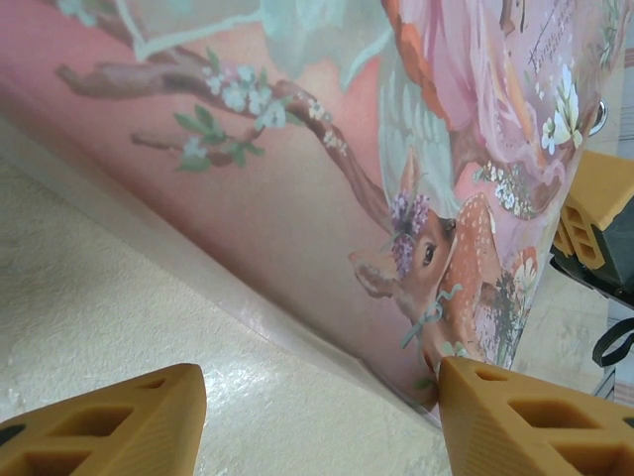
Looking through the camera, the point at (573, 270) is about 22.7 centimeters away.
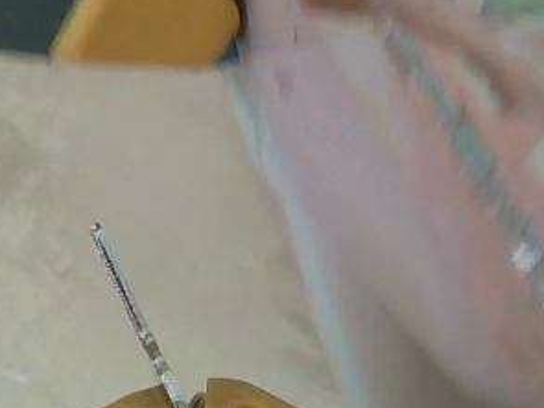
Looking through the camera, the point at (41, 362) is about 26.1 centimeters away.
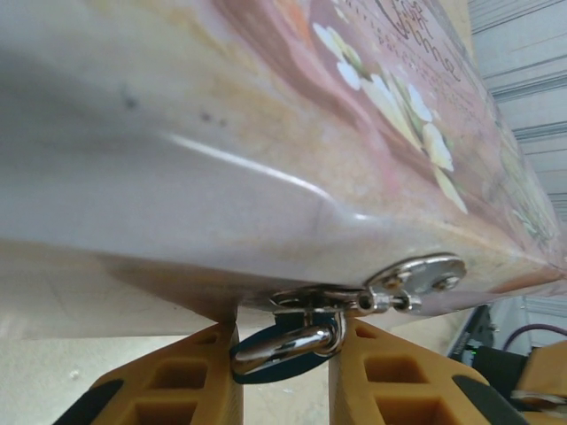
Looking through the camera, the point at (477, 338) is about 45.6 centimeters away.
